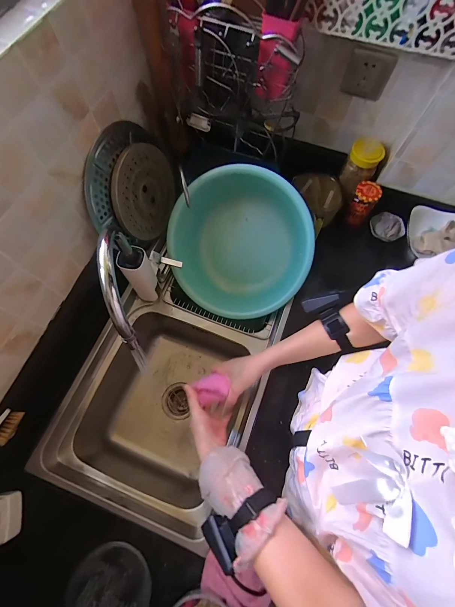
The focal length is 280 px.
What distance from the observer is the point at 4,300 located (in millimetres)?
467

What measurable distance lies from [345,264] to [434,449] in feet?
2.85

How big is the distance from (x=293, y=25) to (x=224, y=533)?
0.80 m

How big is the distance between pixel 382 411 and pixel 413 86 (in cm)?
63.1

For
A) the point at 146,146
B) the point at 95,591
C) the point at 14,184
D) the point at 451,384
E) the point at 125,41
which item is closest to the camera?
the point at 451,384

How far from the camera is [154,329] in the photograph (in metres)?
0.92

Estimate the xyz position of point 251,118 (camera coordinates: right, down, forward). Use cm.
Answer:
(5.4, -41.0, 61.1)

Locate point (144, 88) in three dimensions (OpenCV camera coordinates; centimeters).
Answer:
(-18.6, -48.1, 61.8)

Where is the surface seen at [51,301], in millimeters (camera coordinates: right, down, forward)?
(-365, -4, 573)

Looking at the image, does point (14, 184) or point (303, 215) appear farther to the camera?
point (303, 215)

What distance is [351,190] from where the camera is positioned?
770 millimetres

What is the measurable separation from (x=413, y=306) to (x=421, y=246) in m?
0.47

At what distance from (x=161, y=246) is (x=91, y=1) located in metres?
0.48

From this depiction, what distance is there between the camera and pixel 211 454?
1.508 feet

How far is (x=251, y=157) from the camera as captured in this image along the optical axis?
841 mm

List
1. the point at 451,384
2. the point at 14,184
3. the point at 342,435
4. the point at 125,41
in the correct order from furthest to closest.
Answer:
the point at 125,41
the point at 14,184
the point at 342,435
the point at 451,384

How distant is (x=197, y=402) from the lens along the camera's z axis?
1.751 feet

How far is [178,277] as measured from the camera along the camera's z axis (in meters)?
0.77

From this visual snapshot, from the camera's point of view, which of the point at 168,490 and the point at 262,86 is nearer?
the point at 262,86

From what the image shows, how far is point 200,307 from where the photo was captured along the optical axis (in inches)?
30.77

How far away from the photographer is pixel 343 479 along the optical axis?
363mm

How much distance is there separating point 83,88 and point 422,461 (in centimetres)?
71.6

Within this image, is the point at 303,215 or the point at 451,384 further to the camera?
the point at 303,215
